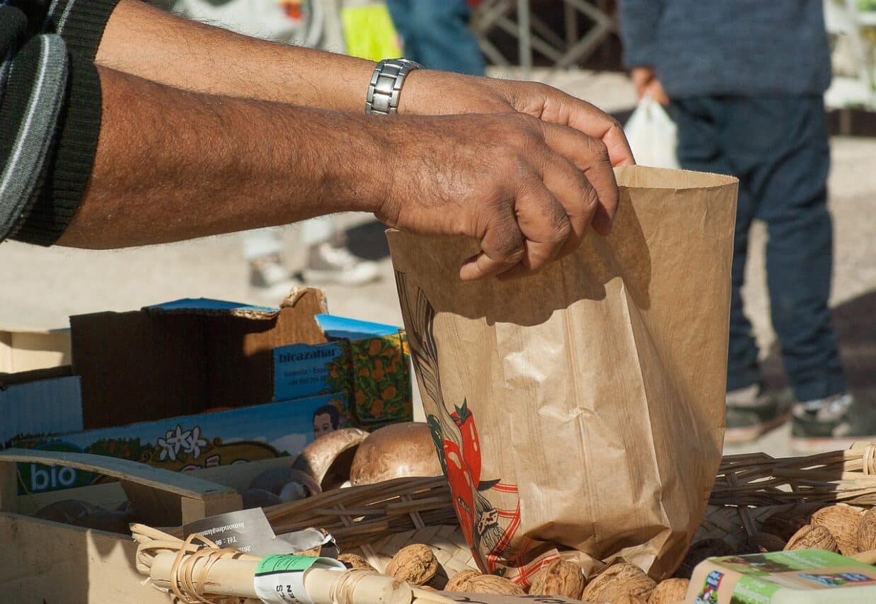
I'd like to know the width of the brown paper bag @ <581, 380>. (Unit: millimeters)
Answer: 209
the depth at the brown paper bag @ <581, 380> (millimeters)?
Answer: 990
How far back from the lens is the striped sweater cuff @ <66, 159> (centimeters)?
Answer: 91.9
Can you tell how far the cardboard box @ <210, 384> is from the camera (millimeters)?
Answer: 1341
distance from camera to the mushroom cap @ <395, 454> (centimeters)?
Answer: 120.5
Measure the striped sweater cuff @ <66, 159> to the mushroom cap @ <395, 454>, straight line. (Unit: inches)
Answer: 15.2
